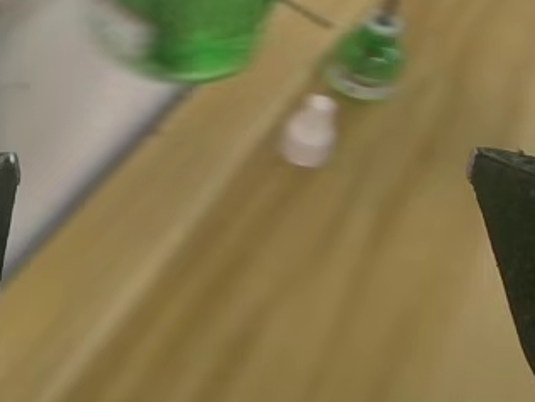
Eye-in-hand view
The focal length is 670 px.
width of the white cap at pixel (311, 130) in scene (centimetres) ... 2.7
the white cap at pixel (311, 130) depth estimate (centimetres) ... 37.4
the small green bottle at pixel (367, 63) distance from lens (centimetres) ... 41.8
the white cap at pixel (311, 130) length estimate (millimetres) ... 42
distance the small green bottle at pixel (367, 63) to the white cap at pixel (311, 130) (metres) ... 0.074
